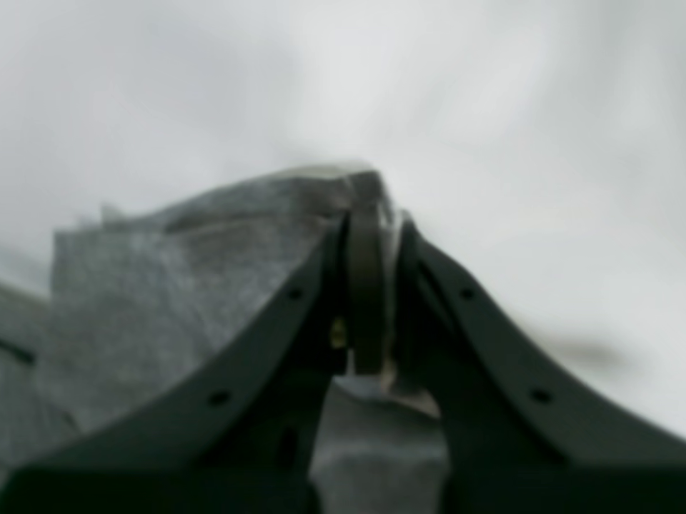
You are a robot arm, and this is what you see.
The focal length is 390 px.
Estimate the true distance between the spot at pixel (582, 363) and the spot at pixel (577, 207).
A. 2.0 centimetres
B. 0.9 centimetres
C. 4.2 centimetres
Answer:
C
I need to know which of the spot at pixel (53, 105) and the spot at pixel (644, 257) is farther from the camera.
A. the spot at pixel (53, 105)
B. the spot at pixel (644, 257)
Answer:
A
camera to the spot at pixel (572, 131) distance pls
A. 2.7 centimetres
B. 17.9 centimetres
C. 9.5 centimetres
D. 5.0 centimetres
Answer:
C
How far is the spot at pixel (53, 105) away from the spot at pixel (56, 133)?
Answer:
1.0 centimetres
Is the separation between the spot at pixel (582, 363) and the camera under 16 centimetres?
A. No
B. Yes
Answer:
B
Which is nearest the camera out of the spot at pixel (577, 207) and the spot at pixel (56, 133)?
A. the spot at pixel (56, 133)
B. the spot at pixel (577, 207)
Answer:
B
